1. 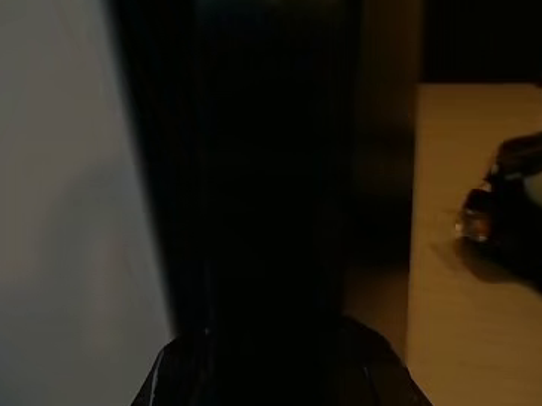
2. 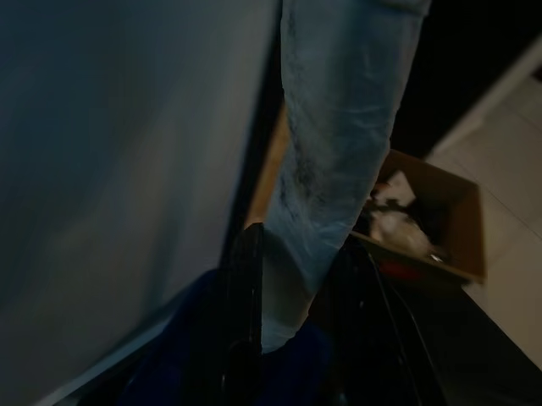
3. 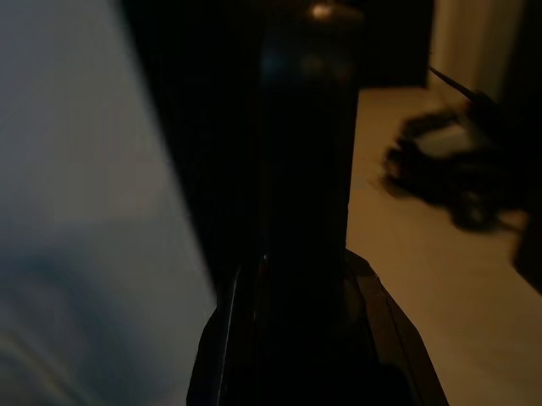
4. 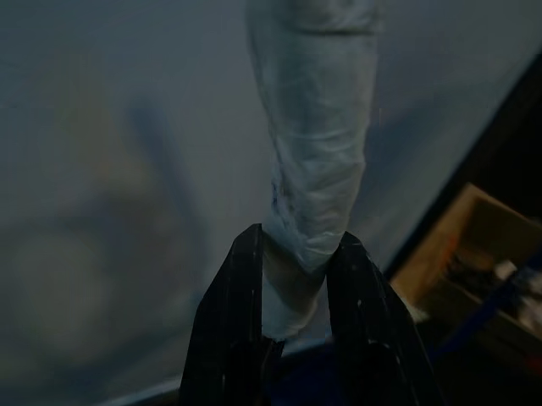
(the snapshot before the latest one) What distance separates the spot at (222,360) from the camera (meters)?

0.065

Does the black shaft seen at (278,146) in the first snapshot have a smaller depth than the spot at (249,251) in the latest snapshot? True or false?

True.

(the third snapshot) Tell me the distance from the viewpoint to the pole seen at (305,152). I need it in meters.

0.055

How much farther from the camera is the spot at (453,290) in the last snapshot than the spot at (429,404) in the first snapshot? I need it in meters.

0.846

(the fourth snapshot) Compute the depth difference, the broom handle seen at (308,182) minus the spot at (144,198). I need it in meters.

-0.162

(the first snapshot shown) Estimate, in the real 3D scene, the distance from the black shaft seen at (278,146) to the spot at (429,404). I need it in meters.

0.044

